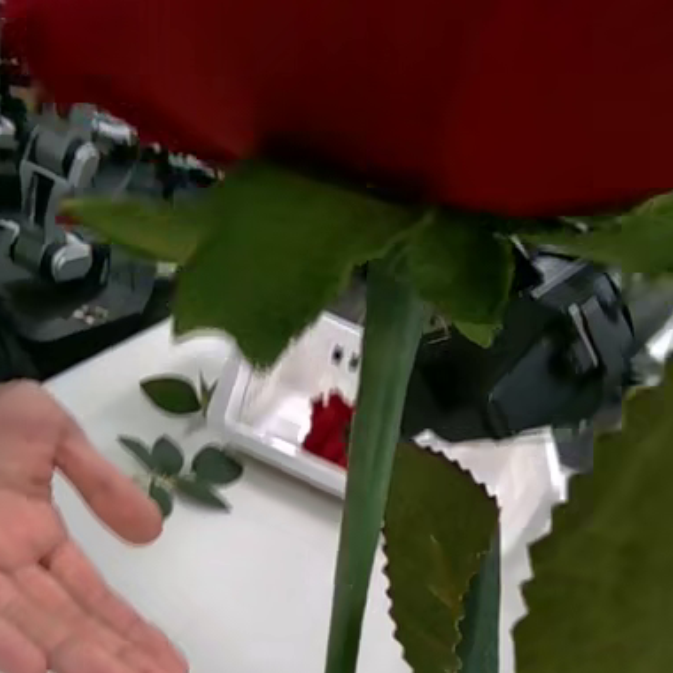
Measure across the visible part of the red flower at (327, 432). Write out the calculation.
Actual size: about 7.1 cm
Edges: (324, 459), (332, 394)
Size in pixels = sqrt((332 - 324)^2 + (459 - 394)^2) = 65 px
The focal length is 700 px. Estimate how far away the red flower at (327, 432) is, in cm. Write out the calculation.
Distance = focal length * actual size / size in pixels = 700 * 7.1 / 65 = 76.5 cm
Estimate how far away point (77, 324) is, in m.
2.282
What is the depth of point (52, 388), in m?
0.723
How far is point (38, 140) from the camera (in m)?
2.335
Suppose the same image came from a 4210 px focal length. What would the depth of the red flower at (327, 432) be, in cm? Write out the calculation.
Distance = focal length * actual size / size in pixels = 4210 * 7.1 / 65 = 459.9 cm
